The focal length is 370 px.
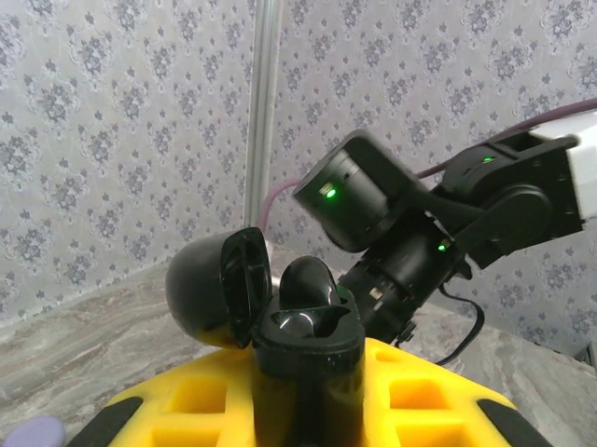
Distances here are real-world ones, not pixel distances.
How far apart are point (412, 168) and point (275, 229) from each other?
14.97 inches

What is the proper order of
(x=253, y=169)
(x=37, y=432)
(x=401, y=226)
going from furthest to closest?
(x=253, y=169) → (x=37, y=432) → (x=401, y=226)

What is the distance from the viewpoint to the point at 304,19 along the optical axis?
74.5 cm

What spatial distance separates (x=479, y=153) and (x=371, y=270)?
0.11 m

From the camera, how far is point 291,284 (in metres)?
0.08

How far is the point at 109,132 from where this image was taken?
572 mm

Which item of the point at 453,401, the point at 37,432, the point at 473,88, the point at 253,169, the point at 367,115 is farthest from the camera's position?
the point at 253,169

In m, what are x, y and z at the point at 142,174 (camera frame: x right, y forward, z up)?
(-0.284, 0.644, 0.088)

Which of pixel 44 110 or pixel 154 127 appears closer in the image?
pixel 44 110

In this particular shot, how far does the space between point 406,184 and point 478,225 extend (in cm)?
5.2

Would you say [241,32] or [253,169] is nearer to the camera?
[241,32]

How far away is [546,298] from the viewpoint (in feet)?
2.11

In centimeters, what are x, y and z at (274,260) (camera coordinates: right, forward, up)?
(-5.9, 76.6, -7.6)

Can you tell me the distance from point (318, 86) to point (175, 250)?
1.495 ft

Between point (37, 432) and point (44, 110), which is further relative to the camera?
point (44, 110)

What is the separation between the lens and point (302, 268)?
0.08 meters

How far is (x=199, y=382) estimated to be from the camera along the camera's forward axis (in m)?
0.07

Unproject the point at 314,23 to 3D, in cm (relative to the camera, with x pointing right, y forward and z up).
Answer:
(2.4, 73.8, 40.7)

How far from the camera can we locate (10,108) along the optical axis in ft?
1.50

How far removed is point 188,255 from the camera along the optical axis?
2.64 inches

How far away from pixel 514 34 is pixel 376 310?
1.849 ft

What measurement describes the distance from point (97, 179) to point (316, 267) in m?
0.60

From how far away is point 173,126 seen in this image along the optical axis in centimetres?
67.3
